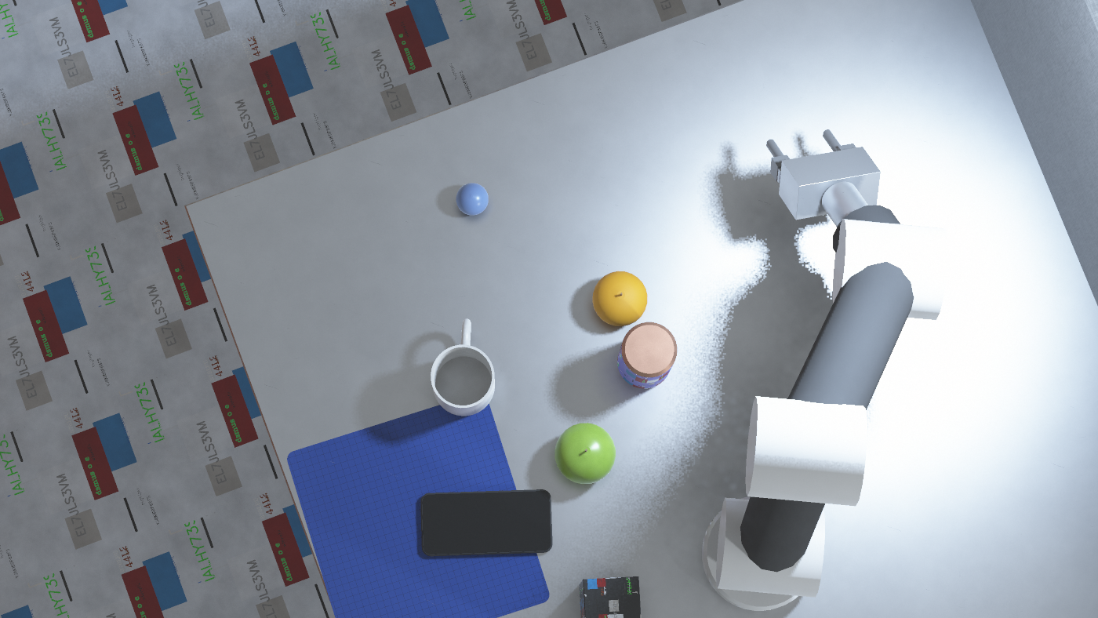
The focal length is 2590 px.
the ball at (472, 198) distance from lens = 3.16 m
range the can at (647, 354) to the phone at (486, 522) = 0.29 m
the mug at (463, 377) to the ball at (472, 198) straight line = 0.22 m
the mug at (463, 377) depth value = 3.16 m
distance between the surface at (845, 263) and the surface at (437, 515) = 0.61 m
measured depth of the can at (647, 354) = 3.05 m
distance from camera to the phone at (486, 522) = 3.13 m
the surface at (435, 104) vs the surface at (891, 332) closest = the surface at (891, 332)
